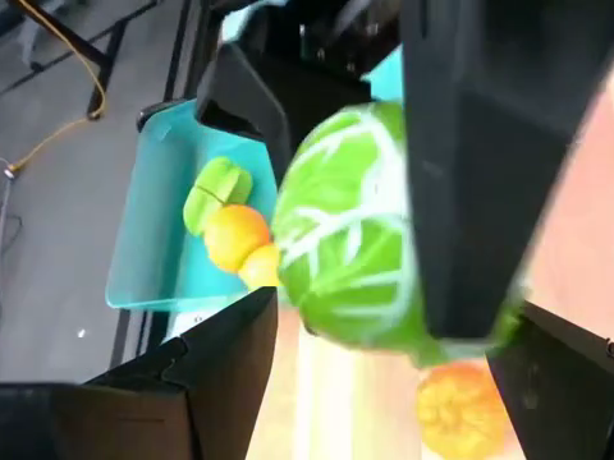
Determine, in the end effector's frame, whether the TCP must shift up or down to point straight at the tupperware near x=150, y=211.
down

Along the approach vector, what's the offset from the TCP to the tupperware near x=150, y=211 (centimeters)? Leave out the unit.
26.5

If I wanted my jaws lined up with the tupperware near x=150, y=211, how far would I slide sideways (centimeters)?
left by 18.8

